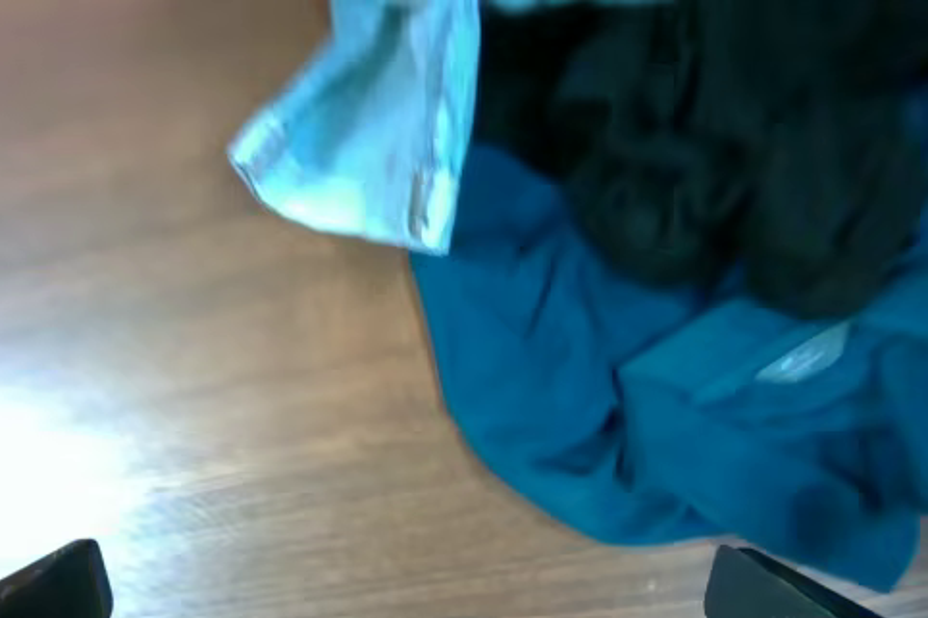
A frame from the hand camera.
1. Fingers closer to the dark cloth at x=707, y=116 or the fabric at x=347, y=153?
The dark cloth
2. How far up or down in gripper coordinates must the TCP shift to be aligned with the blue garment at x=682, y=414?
Down by 8.2 cm
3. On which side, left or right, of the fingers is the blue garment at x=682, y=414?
Right
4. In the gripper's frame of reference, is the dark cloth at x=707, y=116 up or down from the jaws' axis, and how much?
Up by 4.9 cm
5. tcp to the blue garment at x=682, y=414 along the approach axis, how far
18.5 cm
